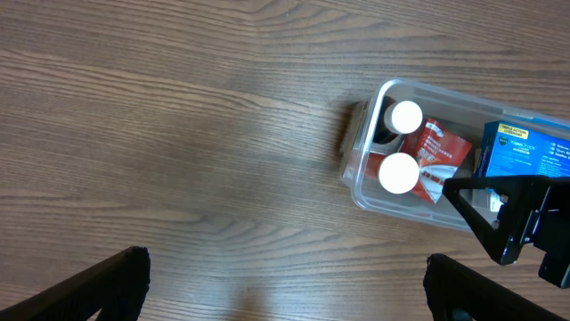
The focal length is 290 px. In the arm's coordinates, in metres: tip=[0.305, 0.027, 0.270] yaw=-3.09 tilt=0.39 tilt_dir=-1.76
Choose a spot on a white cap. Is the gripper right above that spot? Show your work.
White cap: at (398, 170)
Where the gripper would land: (264, 171)
Gap right in the image: about 0.109 m
Gap up in the image: about 0.015 m
Image right, in the arm's axes = (cos(yaw), sin(yaw)) = (cos(-3.09), sin(-3.09)) = (-0.999, -0.052)
Image up, in the arm's axes = (-sin(yaw), cos(yaw)) = (0.052, -0.999)
Move = gap right * image right + gap up * image up = 0.109 * (-0.999, -0.052) + 0.015 * (0.052, -0.999) = (-0.108, -0.021) m
Goal = tip + move = (0.305, 0.027) + (-0.108, -0.021) = (0.197, 0.006) m
Length of the move = sqrt((-0.108)^2 + (-0.021)^2) = 0.110 m
Lined up (within 0.02 m)? 0.110 >= 0.02, so no
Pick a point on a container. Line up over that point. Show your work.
Container: at (464, 111)
Where the gripper would land: (264, 171)
Gap right in the image: about 0.227 m
Gap up in the image: about 0.074 m
Image right, in the arm's axes = (cos(yaw), sin(yaw)) = (cos(-3.09), sin(-3.09)) = (-0.999, -0.052)
Image up, in the arm's axes = (-sin(yaw), cos(yaw)) = (0.052, -0.999)
Move = gap right * image right + gap up * image up = 0.227 * (-0.999, -0.052) + 0.074 * (0.052, -0.999) = (-0.223, -0.086) m
Goal = tip + move = (0.305, 0.027) + (-0.223, -0.086) = (0.082, -0.059) m
Length of the move = sqrt((-0.223)^2 + (-0.086)^2) = 0.239 m
Lined up to begin with (within 0.02 m)? 0.239 >= 0.02, so no
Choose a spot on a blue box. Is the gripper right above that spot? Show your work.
Blue box: at (521, 152)
Where the gripper would land: (264, 171)
Gap right in the image: about 0.294 m
Gap up in the image: about 0.029 m
Image right, in the arm's axes = (cos(yaw), sin(yaw)) = (cos(-3.09), sin(-3.09)) = (-0.999, -0.052)
Image up, in the arm's axes = (-sin(yaw), cos(yaw)) = (0.052, -0.999)
Move = gap right * image right + gap up * image up = 0.294 * (-0.999, -0.052) + 0.029 * (0.052, -0.999) = (-0.292, -0.044) m
Goal = tip + move = (0.305, 0.027) + (-0.292, -0.044) = (0.013, -0.017) m
Length of the move = sqrt((-0.292)^2 + (-0.044)^2) = 0.295 m
Lined up (within 0.02 m)? 0.295 >= 0.02, so no
